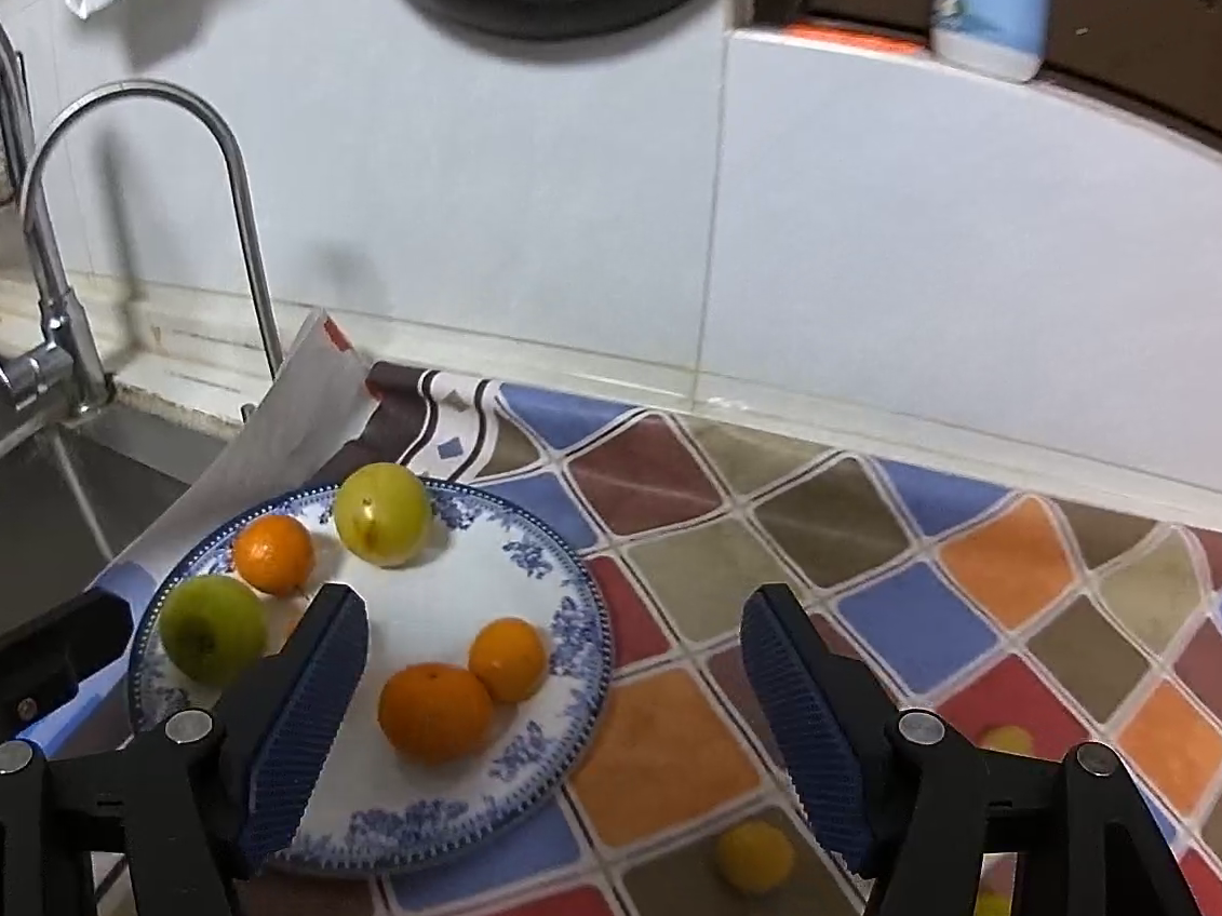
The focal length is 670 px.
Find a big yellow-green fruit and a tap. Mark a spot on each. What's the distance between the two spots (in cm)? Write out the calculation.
Big yellow-green fruit: at (379, 504), depth: about 29.7 cm
Tap: at (121, 90), depth: about 23.9 cm
Offset across the image: about 23.1 cm
Depth offset = 29.7 - 23.9 = 5.8 cm
Total distance = sqrt(offset across the image^2 + depth offset^2) = sqrt(23.1^2 + 5.8^2) = 23.8 cm
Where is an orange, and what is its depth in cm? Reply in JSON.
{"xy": [433, 709], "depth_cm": 21.8}
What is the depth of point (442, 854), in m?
0.19
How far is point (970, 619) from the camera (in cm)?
27.9
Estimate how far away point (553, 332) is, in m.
0.39
